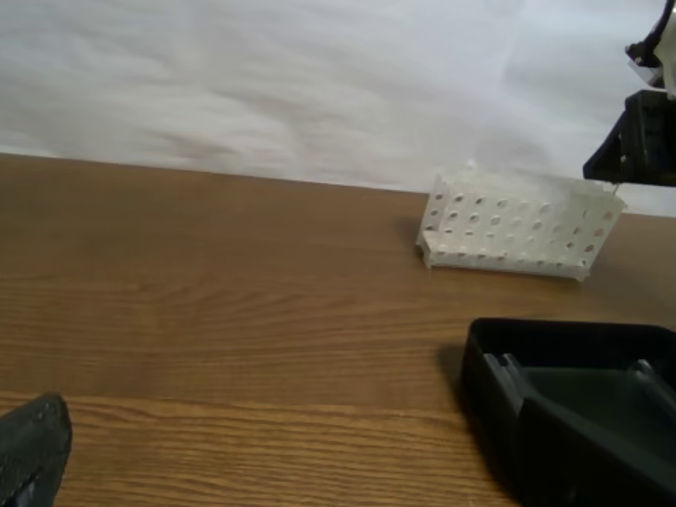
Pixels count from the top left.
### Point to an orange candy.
not in frame

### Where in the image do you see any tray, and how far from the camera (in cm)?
[609, 409], 33 centimetres

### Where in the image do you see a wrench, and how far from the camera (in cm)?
not in this picture

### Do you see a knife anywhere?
no

